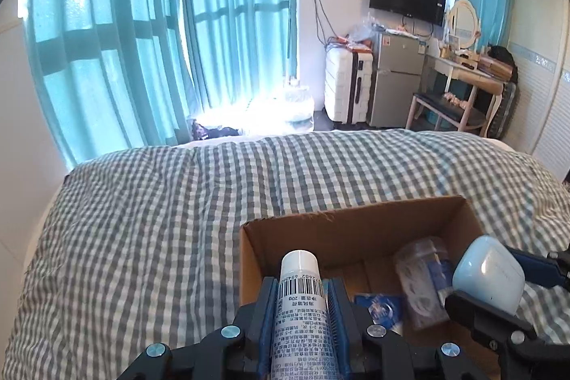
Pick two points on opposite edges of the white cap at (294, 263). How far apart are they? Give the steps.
Real span ≈ 1.8 cm
Endpoints: (281, 264), (317, 263)
Span in pixels = sqrt((317 - 281)^2 + (264 - 263)^2) = 36 px
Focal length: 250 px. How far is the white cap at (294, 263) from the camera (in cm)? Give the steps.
Depth = focal length * real span / span in pixels = 250 * 1.8 / 36 = 12.5 cm
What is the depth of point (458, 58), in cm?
148.4
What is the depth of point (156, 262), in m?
0.281
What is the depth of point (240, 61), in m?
1.764
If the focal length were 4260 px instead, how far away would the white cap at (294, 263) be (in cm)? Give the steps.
Depth = focal length * real span / span in pixels = 4260 * 1.8 / 36 = 213.0 cm
